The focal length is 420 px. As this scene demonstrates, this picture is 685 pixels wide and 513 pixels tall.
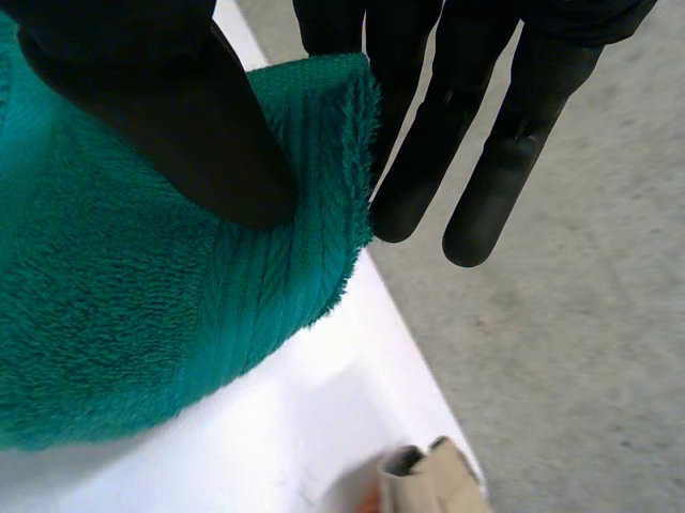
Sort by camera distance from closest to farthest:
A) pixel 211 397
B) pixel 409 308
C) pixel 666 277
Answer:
pixel 211 397 → pixel 666 277 → pixel 409 308

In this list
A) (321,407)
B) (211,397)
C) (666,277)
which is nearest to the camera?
(211,397)

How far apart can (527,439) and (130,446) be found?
0.592 metres

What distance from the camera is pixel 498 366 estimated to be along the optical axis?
0.642 meters

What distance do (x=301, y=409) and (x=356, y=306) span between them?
0.214m

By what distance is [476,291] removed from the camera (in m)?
0.643

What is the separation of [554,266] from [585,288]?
49 mm

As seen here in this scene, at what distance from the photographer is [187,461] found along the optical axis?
0.885ft

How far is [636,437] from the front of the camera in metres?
0.576

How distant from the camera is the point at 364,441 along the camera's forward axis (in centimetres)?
43.6

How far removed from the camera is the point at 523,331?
0.621 m

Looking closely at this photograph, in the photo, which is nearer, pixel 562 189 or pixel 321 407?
pixel 321 407

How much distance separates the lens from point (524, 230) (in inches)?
23.78

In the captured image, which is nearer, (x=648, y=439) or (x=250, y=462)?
(x=250, y=462)

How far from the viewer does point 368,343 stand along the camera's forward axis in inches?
21.58

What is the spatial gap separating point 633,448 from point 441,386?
269 mm

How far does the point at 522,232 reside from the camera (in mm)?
606

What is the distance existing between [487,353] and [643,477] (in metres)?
0.258

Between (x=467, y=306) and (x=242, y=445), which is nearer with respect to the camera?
(x=242, y=445)

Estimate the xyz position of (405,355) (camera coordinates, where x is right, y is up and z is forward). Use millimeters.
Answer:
(99, -153, 631)

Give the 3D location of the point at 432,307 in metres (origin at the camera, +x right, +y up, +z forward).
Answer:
(0.150, -0.087, 0.674)

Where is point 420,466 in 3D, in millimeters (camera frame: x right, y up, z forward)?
(68, -178, 348)

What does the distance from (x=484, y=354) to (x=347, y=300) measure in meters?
0.252
